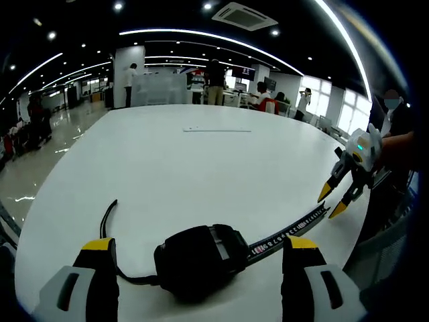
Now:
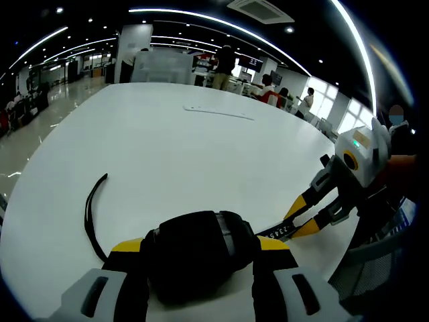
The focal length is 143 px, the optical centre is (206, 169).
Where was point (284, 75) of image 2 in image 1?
[278, 79]
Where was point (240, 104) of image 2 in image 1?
[238, 117]
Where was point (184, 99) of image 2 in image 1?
[183, 120]
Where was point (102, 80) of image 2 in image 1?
[102, 104]
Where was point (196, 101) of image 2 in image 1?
[194, 121]
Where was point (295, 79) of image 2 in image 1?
[289, 81]
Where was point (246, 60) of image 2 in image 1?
[239, 70]
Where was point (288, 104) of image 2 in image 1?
[286, 108]
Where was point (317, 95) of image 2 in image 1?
[313, 93]
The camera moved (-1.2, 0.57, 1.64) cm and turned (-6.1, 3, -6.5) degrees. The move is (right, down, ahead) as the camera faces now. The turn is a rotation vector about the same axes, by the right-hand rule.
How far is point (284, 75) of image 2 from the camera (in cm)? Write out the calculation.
Same point in image 1: (278, 79)
Lens distortion: too large to triangulate
Estimated depth: about 501.7 cm
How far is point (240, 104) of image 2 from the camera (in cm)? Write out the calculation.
Same point in image 1: (238, 117)
Lens distortion: too large to triangulate
Estimated depth: about 74.8 cm
